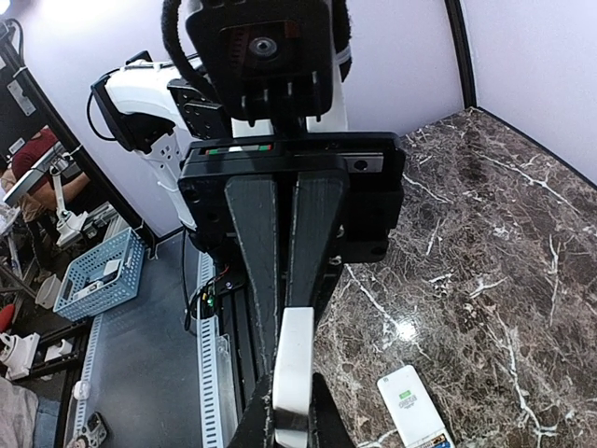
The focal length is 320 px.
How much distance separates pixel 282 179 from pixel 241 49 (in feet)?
0.193

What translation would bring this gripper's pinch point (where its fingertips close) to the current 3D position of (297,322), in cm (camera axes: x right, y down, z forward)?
(0.2, -2.2, 0.2)

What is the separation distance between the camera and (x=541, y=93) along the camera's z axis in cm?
49.9

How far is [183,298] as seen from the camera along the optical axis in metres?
0.673

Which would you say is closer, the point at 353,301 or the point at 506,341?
the point at 506,341

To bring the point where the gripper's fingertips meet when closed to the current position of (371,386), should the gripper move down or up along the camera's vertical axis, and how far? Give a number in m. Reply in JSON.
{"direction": "down", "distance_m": 0.173}

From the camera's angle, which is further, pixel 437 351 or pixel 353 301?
pixel 353 301

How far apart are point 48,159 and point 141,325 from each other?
2.001 feet

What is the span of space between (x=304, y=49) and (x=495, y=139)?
2.464 feet

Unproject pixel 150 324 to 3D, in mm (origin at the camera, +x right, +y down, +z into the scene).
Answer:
(-314, 224, 652)

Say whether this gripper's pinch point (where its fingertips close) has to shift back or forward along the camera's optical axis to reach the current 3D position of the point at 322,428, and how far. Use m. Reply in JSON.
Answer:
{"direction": "back", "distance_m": 0.030}

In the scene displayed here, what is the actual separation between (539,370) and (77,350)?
0.977 m

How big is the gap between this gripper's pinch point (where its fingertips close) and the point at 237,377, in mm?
447

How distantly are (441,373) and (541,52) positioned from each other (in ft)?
2.073

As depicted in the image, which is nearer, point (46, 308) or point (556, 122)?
point (556, 122)

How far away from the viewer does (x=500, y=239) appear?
1.515ft

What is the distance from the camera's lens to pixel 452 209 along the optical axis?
0.551 meters

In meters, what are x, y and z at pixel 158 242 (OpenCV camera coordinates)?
(-0.384, 0.051, 0.879)

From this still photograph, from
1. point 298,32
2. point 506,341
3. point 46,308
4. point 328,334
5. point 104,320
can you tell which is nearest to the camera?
point 298,32

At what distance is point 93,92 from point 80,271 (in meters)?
0.740

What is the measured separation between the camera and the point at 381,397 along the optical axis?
1.244 feet

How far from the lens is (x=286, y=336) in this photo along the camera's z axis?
91 mm

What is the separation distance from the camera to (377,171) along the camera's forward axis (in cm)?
14.1

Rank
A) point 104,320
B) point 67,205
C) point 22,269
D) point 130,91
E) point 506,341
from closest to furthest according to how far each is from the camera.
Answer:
point 130,91 → point 506,341 → point 104,320 → point 67,205 → point 22,269

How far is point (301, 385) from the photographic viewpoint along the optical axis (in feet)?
0.253

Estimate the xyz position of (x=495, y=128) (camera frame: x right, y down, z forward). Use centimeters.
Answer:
(50.9, -23.8, 65.3)

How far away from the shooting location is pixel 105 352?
641mm
